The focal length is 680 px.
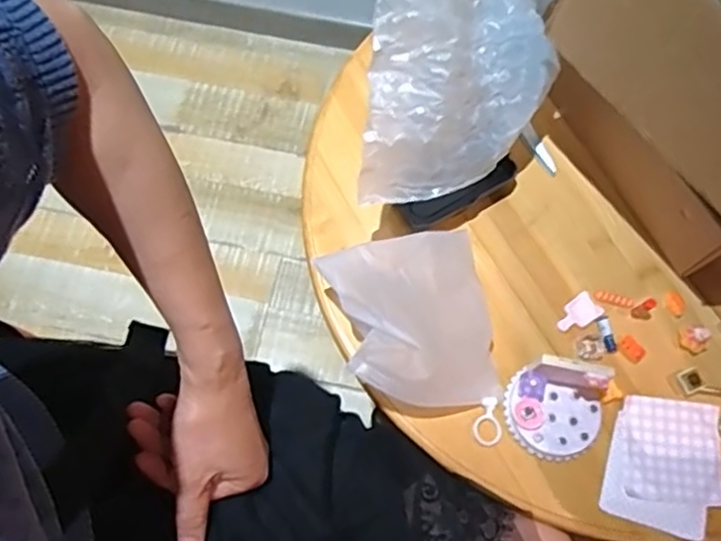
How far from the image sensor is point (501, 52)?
53.3 cm

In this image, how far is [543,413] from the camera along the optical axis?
1.730ft

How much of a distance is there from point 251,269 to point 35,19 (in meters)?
0.818

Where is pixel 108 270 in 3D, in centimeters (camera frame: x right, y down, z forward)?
(-41.8, -0.1, 112.0)

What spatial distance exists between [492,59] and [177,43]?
894 millimetres

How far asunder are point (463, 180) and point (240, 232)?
65.9 centimetres

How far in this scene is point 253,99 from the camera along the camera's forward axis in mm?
1219

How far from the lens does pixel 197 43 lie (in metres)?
1.257

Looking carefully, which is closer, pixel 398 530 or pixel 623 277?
pixel 398 530

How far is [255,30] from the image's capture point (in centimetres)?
125.1

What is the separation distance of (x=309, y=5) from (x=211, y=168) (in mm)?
330

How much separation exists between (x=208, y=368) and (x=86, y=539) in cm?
11.9

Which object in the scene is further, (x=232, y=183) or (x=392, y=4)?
(x=232, y=183)

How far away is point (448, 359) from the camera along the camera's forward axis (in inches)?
19.85

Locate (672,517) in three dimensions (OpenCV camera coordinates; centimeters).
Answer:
(23.6, 18.7, 51.1)

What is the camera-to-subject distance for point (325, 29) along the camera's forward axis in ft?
4.010

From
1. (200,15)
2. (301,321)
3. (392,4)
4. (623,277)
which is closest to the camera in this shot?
(392,4)

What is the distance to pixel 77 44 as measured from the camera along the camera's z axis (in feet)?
1.084

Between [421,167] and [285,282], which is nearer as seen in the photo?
[421,167]

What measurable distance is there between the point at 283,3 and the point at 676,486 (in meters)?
0.979

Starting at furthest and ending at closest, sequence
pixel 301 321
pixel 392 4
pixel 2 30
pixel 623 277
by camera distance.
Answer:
pixel 301 321
pixel 623 277
pixel 392 4
pixel 2 30

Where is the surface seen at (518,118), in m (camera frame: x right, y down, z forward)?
(0.129, -0.124, 0.552)

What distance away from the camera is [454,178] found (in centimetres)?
53.6
